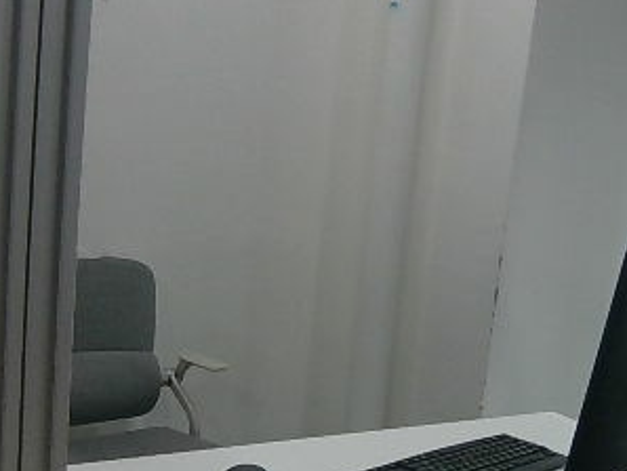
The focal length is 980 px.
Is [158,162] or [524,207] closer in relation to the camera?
[524,207]

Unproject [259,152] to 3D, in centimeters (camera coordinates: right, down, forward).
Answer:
(-15.3, -23.9, 290.1)

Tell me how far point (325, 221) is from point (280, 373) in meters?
0.488

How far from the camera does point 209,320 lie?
2.890 m

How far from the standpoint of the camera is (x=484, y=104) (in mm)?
2549

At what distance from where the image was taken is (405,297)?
2778mm

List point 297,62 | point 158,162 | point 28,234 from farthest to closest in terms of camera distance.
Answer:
point 297,62 > point 158,162 > point 28,234

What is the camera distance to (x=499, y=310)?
8.232 ft

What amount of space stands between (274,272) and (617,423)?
1.950m

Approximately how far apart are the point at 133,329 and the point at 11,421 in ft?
6.499

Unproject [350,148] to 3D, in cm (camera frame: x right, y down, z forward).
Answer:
(11.1, -25.9, 294.9)

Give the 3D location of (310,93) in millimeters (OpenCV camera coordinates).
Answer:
(-6, -419, 2963)

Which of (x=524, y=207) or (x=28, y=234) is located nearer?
(x=28, y=234)

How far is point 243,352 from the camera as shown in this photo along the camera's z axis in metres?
2.958

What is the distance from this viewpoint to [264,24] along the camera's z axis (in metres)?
2.854

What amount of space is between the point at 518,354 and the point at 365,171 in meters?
0.714

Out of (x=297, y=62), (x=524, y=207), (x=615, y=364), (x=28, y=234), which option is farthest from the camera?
(x=297, y=62)

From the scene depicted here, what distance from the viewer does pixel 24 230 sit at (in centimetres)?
63.4

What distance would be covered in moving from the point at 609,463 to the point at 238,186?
6.268 feet

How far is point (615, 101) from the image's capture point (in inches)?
103.54

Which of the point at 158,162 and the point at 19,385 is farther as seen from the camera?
the point at 158,162

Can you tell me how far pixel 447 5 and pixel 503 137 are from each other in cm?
43.3

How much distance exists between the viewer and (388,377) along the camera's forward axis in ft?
9.258
